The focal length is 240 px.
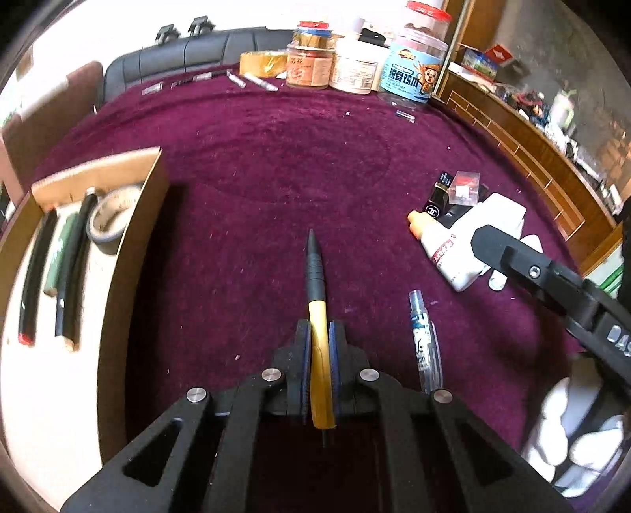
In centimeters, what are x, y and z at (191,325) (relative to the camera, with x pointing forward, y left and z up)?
(11.5, 6.7, -3.2)

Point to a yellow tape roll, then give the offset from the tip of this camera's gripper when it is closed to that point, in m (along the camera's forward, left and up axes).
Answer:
[262, 63], offset (0.216, 0.106, 0.437)

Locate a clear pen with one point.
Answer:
(423, 339)

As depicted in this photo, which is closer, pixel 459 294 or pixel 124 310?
pixel 124 310

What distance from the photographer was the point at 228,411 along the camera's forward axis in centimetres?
6.1

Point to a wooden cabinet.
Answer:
(532, 150)

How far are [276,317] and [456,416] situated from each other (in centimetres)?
9.9

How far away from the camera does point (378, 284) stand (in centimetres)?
14.7

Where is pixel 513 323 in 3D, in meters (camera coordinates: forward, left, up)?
(0.146, -0.162, -0.047)

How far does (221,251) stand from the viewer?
143 mm

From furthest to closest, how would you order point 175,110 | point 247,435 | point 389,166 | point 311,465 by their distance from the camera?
point 175,110, point 389,166, point 311,465, point 247,435

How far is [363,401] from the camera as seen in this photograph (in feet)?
0.220

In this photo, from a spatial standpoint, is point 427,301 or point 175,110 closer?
point 427,301

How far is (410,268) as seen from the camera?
0.158 m

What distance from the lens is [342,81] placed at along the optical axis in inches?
13.24

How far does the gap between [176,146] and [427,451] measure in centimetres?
29.8

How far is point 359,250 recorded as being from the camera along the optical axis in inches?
6.28

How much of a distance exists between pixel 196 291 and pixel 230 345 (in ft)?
0.124

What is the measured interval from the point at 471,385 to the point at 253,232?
17.5 cm

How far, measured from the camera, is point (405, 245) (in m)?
0.169

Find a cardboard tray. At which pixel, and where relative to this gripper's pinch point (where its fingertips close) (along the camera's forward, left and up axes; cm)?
[130, 253], offset (-2.0, 10.8, 4.2)
